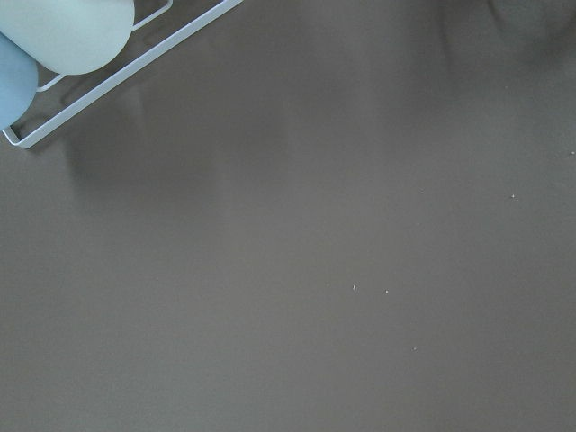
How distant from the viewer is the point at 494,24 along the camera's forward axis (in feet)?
1.15

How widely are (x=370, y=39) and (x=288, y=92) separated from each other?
0.268 ft

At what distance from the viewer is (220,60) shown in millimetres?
351

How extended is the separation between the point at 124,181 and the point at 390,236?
8.86 inches

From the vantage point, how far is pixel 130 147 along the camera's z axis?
13.77 inches

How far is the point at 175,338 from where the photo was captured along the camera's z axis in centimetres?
34.6

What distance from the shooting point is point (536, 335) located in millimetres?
341

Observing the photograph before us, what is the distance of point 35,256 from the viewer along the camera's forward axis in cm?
34.8

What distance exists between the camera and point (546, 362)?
34.1 centimetres

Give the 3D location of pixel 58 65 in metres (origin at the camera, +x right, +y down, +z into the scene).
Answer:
(-0.141, -0.094, 0.256)

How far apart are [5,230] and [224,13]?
10.16 inches

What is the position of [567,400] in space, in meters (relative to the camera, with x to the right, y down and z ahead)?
(0.228, 0.149, 0.340)

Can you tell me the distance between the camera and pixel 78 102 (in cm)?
33.9

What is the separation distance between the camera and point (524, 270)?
1.124 feet

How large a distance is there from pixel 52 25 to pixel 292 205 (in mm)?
202

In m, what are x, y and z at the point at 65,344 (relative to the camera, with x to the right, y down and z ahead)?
(-0.185, 0.104, 0.346)

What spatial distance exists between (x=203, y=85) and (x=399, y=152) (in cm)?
17.2

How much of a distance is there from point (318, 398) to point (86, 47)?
0.995 ft
